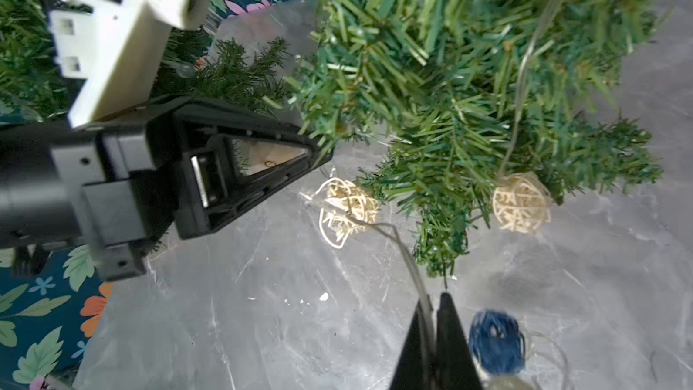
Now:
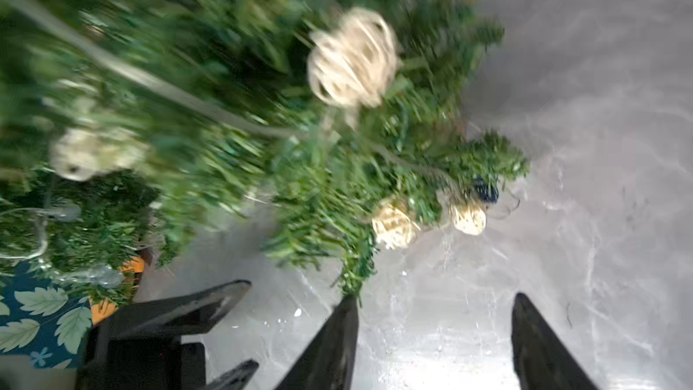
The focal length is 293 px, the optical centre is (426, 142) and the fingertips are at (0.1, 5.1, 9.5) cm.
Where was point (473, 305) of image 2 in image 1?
[532, 328]
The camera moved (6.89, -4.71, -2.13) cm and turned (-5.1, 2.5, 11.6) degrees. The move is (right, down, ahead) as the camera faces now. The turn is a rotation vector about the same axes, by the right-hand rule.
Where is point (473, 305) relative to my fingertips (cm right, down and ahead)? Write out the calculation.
Match in image 1: (532, 328)
Lens distortion: small
Without the rotation = (532, 328) rotated by (5.1, -2.5, -11.6) degrees = (544, 269)
Disparity in x = 544 − 473 = 71 px
Pixels from centre = 544 − 426 = 118 px
Depth = (focal length × move right − pixels from centre × move ahead) ÷ disparity = (293 × 6.89 − 118 × (-2.13)) ÷ 71 = (2018.77 − (-251.34)) ÷ 71 = 2270.11 ÷ 71 = 32.0 cm
Right of the camera ≈ 5.1 cm
Down from the camera ≈ 16.6 cm
Offset = (right, down, depth) − fingertips = (5.1, 16.6, 32.0) − (0.1, 5.1, 9.5) = (5.0, 11.5, 22.5) cm
Between the fingers? no
